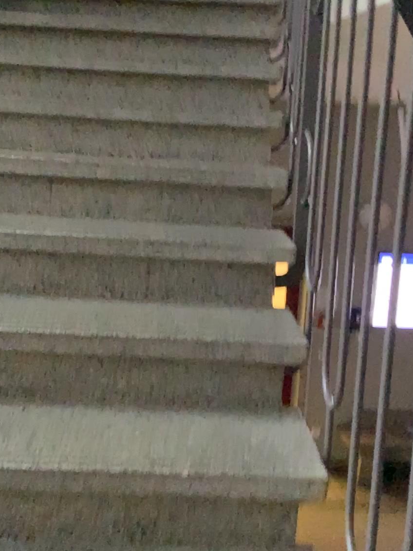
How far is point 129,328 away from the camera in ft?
5.66

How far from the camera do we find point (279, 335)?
1.75 m

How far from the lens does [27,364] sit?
1.62 meters

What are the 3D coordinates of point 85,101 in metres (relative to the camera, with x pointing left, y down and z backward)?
(0.39, -0.57, -2.53)

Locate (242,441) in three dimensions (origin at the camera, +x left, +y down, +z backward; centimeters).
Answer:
(-7, 32, -150)

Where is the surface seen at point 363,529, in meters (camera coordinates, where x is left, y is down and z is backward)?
(-0.23, 0.37, -1.14)

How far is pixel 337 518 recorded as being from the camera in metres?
1.39

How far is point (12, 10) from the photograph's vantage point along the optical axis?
9.95ft

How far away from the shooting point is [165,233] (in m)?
1.90

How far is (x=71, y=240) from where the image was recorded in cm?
185

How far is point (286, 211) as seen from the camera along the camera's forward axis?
1.88 meters

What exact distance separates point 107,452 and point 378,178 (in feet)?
2.28

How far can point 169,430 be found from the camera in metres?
1.51

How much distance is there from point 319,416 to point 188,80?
1528mm

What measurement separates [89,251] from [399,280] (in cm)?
98

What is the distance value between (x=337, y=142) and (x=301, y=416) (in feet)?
1.87
